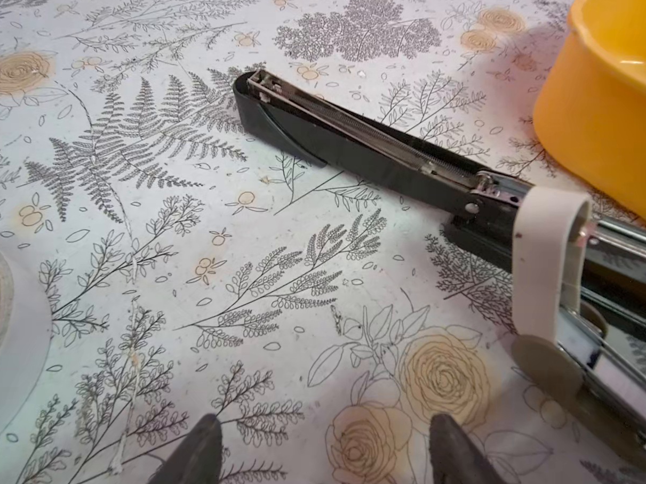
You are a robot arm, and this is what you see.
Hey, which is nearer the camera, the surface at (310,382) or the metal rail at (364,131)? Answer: surface at (310,382)
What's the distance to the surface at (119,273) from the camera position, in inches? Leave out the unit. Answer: 6.7
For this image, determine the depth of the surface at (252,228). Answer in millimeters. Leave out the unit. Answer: 186
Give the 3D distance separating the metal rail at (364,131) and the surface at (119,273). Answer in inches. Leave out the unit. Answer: 5.3
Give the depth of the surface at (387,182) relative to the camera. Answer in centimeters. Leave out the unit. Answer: 18.7
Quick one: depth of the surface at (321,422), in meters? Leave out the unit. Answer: 0.143
